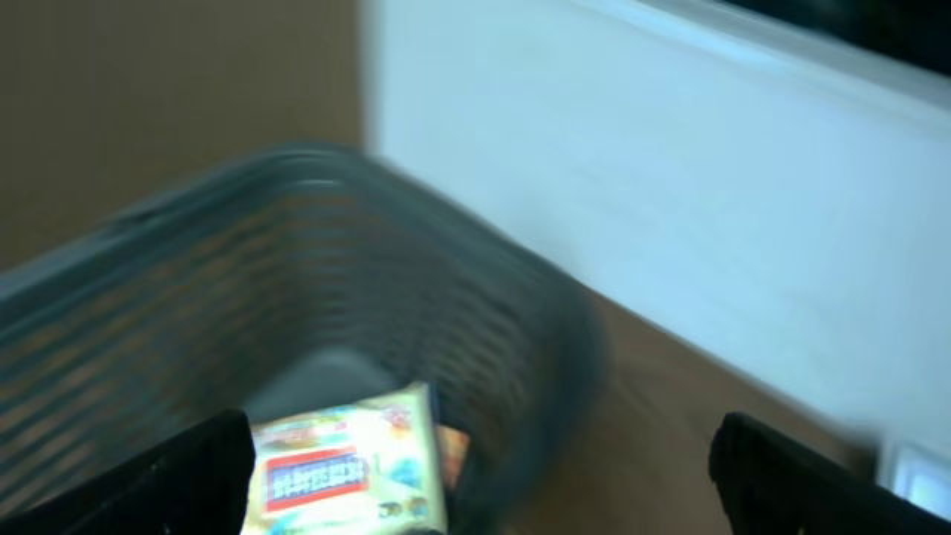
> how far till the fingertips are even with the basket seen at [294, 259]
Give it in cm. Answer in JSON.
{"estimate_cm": 32}
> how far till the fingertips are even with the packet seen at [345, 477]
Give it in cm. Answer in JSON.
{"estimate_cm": 22}
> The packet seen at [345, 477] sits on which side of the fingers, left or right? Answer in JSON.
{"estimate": "left"}
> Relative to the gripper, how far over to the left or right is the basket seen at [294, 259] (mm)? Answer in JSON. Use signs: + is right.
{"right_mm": -163}
